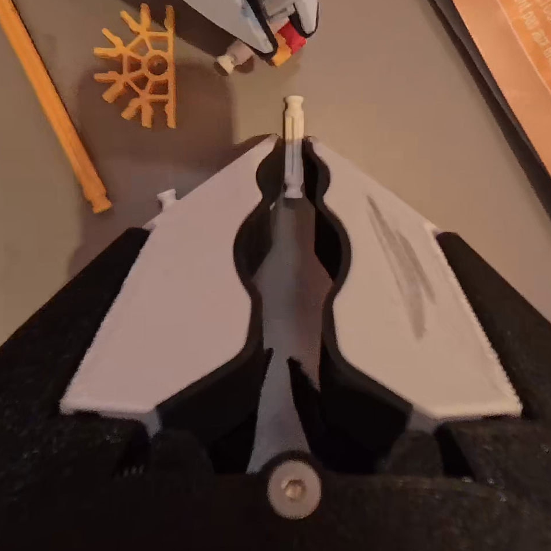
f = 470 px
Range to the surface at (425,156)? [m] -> 0.153 m.
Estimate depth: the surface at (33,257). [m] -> 0.151 m.
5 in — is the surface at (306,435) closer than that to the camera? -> No.
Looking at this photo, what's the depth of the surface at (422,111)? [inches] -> 5.9 in.
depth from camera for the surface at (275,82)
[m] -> 0.145 m.
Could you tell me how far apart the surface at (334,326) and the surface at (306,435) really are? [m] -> 0.101 m.
